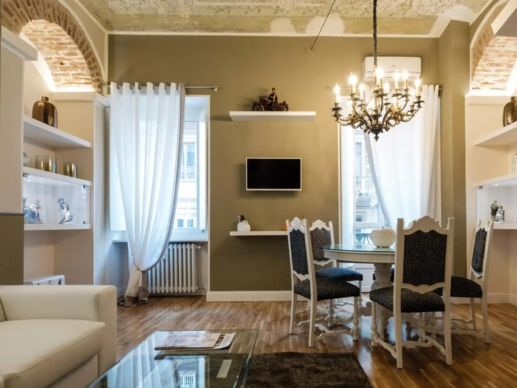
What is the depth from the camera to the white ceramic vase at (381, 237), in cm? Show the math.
Edges: (370, 237), (396, 237)
Real size parallel to the image plane ≈ 22.6 cm
Size in pixels = 396 − 370 = 26 px
Focal length ≈ 370 px
Distance from the camera = focal length × real size / size in pixels = 370 × 22.6 / 26 = 321.6 cm
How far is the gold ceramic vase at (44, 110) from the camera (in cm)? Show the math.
Edges: (45, 96), (45, 124)
Real size parallel to the image plane ≈ 28.7 cm
Size in pixels = 124 − 96 = 28 px
Distance from the camera = focal length × real size / size in pixels = 370 × 28.7 / 28 = 379.2 cm
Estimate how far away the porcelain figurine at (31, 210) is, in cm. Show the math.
Edges: (25, 197), (25, 223)
Real size parallel to the image plane ≈ 24.9 cm
Size in pixels = 223 − 197 = 26 px
Distance from the camera = focal length × real size / size in pixels = 370 × 24.9 / 26 = 354.3 cm
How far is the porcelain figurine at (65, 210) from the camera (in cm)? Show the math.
Edges: (62, 197), (64, 223)
Real size parallel to the image plane ≈ 28.3 cm
Size in pixels = √((64 − 62)² + (223 − 197)²) = 26 px
Distance from the camera = focal length × real size / size in pixels = 370 × 28.3 / 26 = 402.7 cm
